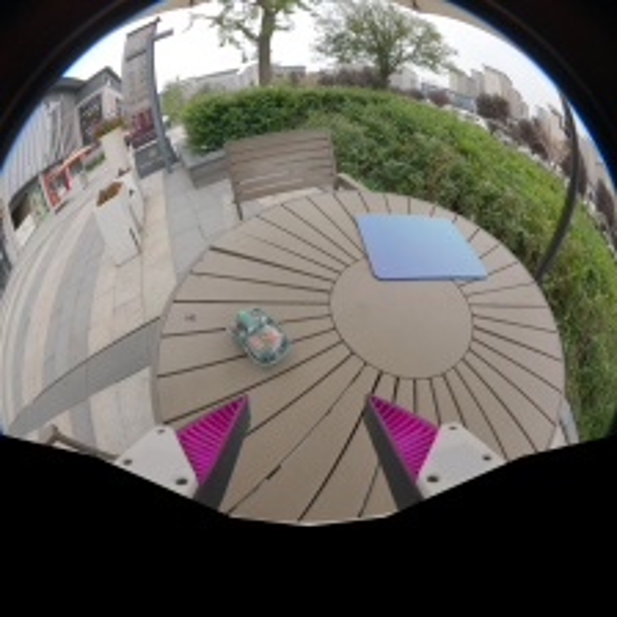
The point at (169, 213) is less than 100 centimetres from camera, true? nope
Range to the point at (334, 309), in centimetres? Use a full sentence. The distance from the camera to the point at (334, 309) is 35.8 centimetres.
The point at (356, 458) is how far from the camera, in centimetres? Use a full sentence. The range from the camera to the point at (356, 458) is 22.7 centimetres.
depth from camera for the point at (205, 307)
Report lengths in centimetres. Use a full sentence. The distance between the lens and the point at (205, 307) is 37.0 centimetres.
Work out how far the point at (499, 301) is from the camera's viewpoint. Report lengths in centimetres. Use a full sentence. The point at (499, 301) lies at roughly 35.5 centimetres from the camera.
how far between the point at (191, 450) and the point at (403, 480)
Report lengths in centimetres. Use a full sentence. The distance separating the point at (191, 450) and the point at (403, 480) is roughly 9.1 centimetres.
